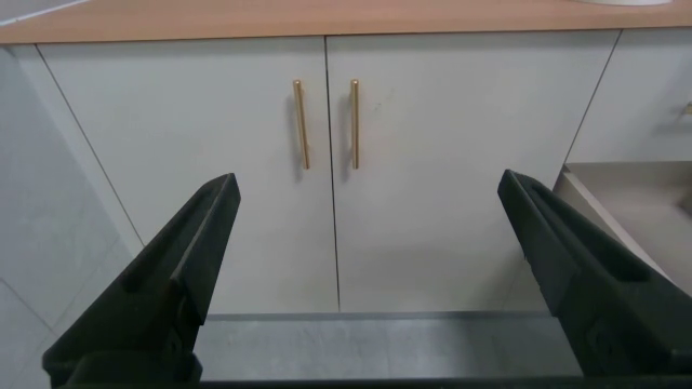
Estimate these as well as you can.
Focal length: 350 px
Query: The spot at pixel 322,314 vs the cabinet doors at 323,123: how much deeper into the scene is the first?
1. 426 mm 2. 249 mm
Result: 1
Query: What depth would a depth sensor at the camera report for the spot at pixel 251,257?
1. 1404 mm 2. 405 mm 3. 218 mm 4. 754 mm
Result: 4
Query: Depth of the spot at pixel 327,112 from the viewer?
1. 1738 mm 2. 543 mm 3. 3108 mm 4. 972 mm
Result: 2
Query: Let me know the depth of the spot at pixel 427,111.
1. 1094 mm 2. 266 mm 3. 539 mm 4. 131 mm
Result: 3
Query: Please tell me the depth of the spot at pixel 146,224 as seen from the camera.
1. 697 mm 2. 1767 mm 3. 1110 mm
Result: 1
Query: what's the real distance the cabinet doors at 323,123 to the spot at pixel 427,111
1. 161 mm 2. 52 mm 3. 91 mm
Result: 1
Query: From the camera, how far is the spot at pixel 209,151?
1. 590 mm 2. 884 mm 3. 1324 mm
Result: 1
